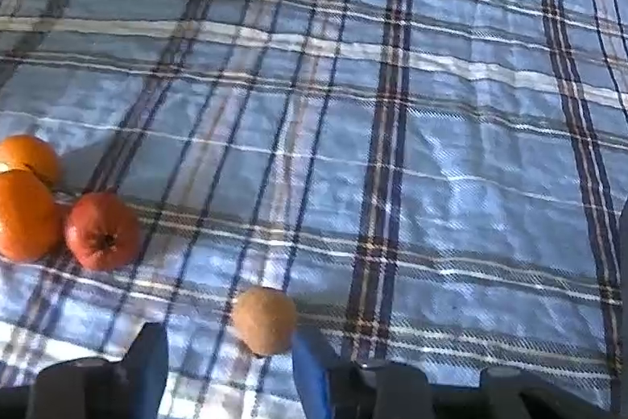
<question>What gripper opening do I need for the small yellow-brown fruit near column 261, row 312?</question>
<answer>2.2cm</answer>
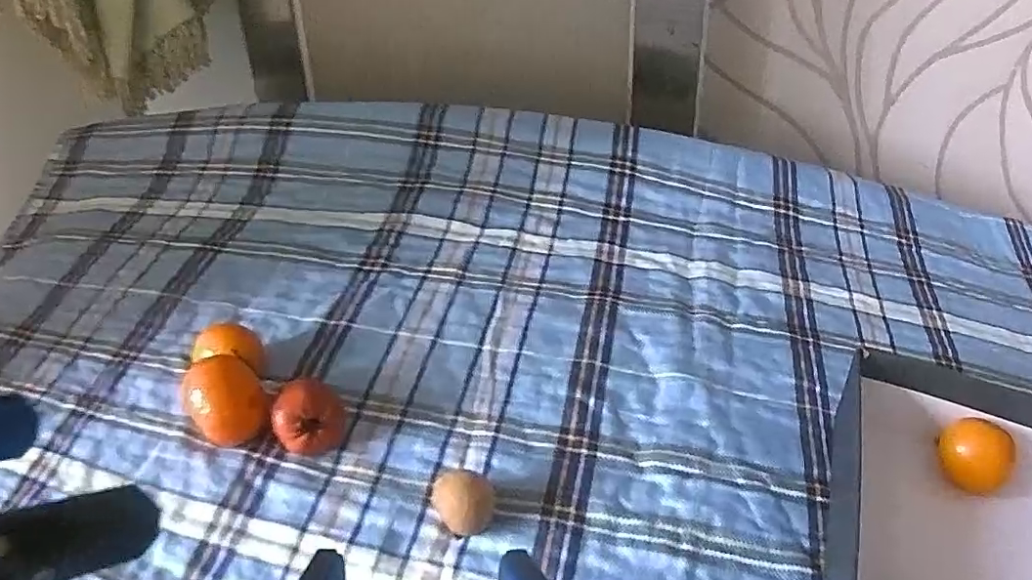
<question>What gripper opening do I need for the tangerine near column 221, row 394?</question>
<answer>3.3cm</answer>
